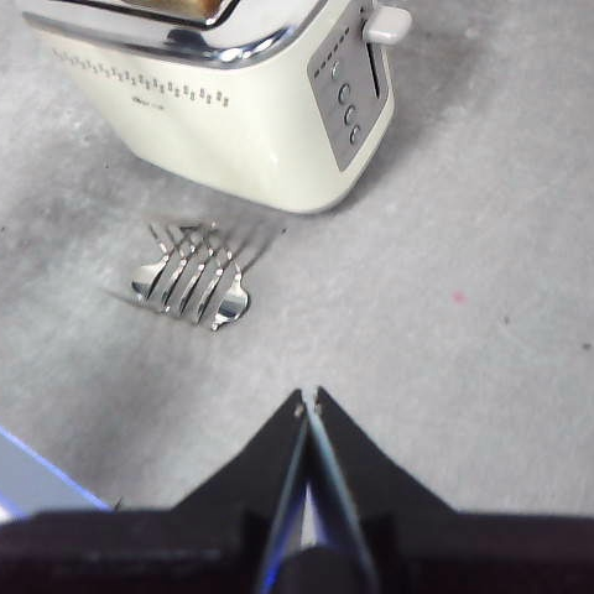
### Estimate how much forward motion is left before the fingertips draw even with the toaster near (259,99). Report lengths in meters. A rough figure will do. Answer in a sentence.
The toaster near (259,99) lies ahead of the gripper tips, along the gripper axis, by 0.26 meters.

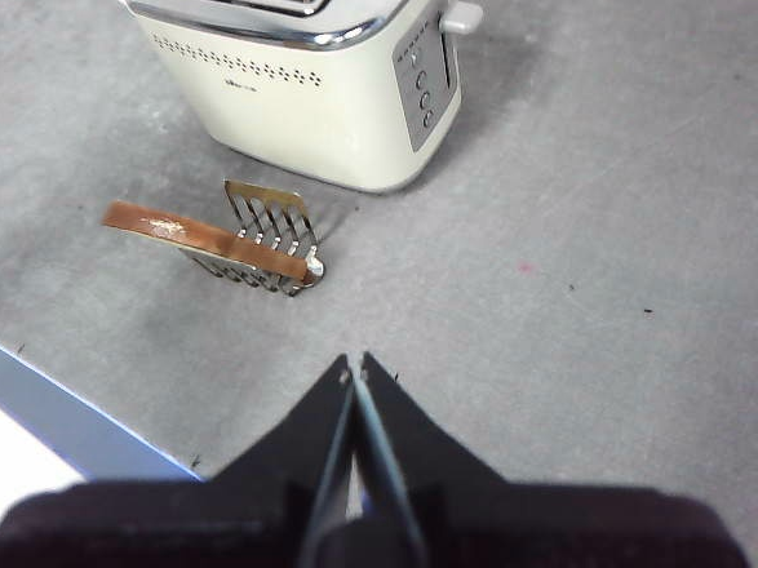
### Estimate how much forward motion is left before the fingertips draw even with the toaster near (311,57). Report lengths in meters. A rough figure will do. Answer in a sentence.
The toaster near (311,57) lies ahead of the gripper tips, along the gripper axis, by 0.31 meters.

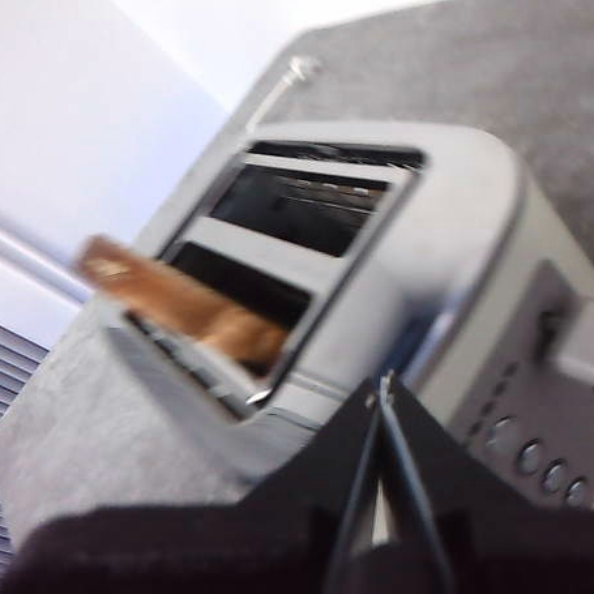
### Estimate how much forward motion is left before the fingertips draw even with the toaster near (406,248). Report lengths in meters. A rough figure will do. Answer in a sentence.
The toaster near (406,248) lies ahead of the gripper tips, along the gripper axis, by 0.08 meters.

